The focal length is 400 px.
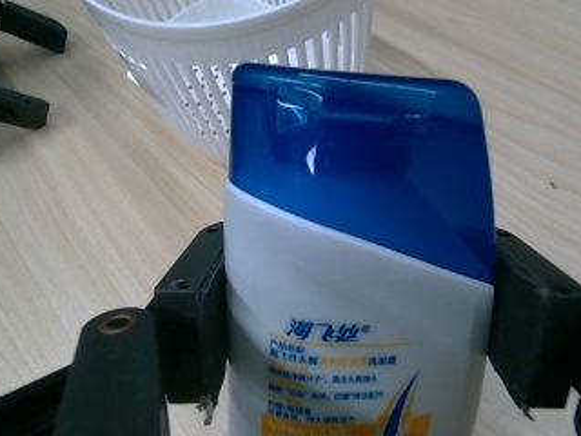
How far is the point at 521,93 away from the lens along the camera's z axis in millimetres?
238

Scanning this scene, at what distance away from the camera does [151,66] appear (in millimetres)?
177

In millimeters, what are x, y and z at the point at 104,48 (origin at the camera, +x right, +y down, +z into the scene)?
(-149, -136, 324)

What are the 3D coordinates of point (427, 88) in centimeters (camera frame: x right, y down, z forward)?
(2.4, -2.2, 6.7)

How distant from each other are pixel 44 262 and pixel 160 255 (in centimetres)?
6.9

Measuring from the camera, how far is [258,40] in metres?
0.155

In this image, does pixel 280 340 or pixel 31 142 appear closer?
pixel 280 340

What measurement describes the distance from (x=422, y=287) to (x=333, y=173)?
0.085ft

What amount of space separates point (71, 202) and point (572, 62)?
0.331 metres

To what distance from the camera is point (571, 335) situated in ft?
0.213

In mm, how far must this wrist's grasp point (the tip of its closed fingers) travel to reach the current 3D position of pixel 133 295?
144

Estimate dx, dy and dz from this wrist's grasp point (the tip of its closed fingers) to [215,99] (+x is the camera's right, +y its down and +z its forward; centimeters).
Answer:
(-5.0, -6.1, 7.1)

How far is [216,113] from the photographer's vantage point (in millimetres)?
193

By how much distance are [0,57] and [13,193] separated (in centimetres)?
15.5

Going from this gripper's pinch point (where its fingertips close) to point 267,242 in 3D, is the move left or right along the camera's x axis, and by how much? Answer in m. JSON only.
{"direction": "left", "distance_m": 0.019}

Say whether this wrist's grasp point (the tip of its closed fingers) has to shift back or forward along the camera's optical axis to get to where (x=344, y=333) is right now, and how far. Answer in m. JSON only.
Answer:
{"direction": "back", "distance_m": 0.042}

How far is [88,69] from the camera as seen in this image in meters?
0.313

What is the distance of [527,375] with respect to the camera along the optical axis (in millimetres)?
69

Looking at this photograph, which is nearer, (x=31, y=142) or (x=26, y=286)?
(x=26, y=286)

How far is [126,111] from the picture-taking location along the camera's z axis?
28.4cm

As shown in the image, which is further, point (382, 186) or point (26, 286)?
point (26, 286)

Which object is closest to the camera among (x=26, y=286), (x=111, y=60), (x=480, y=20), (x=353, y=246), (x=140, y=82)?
(x=353, y=246)

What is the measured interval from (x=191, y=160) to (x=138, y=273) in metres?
0.077

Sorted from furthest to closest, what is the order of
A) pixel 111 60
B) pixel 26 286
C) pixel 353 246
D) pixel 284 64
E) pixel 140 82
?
pixel 111 60, pixel 26 286, pixel 140 82, pixel 284 64, pixel 353 246

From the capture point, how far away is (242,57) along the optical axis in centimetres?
16.1

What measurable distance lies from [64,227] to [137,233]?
4.7 centimetres

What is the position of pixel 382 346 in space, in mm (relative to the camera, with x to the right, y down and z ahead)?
(17, 23, 70)
